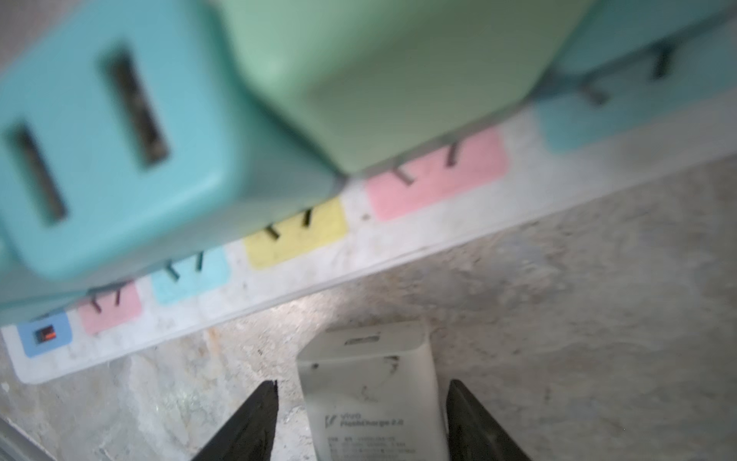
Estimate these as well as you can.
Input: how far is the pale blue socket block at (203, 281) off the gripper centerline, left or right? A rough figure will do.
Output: Left: 0.05 meters
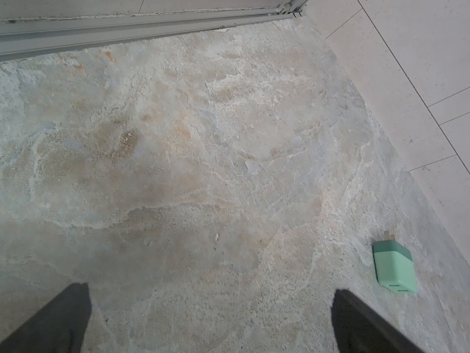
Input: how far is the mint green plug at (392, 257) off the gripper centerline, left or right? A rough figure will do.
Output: Right: 0.20 meters
